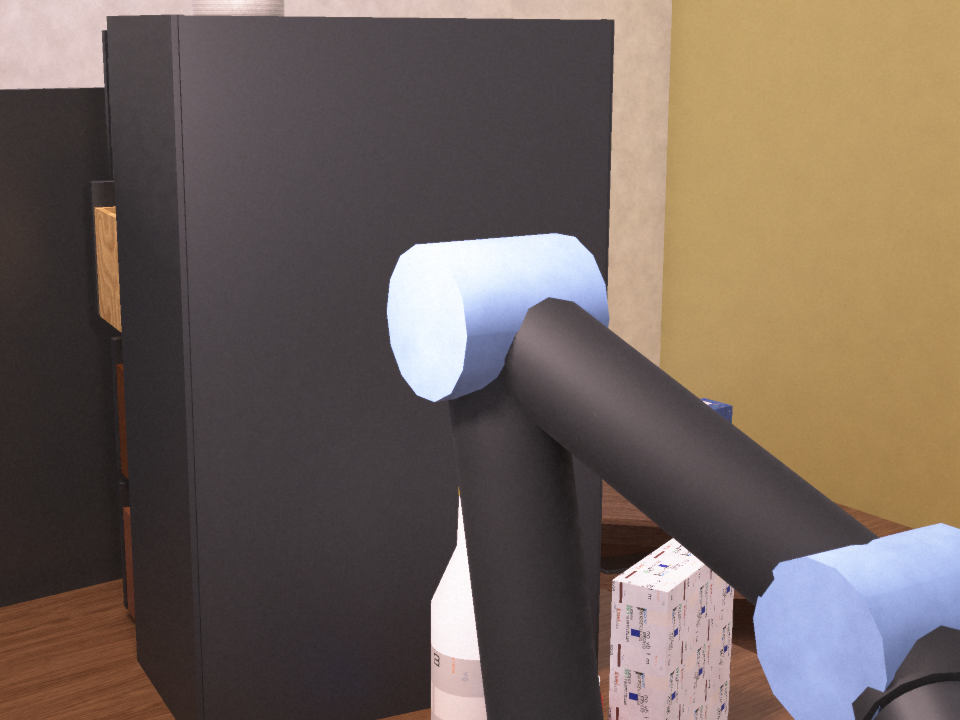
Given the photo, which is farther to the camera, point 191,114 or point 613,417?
point 191,114

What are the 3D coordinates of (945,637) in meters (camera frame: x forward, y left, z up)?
(0.842, -0.266, -0.159)

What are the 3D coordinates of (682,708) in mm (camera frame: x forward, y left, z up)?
(1343, -185, -318)

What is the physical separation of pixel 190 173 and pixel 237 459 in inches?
10.31

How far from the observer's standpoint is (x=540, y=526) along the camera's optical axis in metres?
1.00

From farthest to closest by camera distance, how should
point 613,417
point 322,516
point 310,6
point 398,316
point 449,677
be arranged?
point 310,6 > point 322,516 > point 449,677 > point 398,316 > point 613,417

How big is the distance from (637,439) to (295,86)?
52.4 centimetres

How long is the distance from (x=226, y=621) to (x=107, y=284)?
46.0cm

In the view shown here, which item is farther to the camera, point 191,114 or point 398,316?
point 191,114

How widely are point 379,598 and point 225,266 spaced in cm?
36.5

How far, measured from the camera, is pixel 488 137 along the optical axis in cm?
138.4

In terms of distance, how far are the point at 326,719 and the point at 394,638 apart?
0.10m

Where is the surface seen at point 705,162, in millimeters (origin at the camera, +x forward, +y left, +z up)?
(5385, -825, 723)

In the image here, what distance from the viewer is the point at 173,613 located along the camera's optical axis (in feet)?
4.66

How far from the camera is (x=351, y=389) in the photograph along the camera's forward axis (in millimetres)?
1372

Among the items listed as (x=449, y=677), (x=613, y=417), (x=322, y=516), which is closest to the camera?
(x=613, y=417)

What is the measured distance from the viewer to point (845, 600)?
2.774ft

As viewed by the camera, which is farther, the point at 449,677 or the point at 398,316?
the point at 449,677

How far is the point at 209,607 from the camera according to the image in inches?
53.21

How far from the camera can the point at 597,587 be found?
1.55 meters

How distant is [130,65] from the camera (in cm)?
137.2

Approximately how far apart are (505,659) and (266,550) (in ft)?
1.36

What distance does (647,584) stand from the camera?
4.252ft
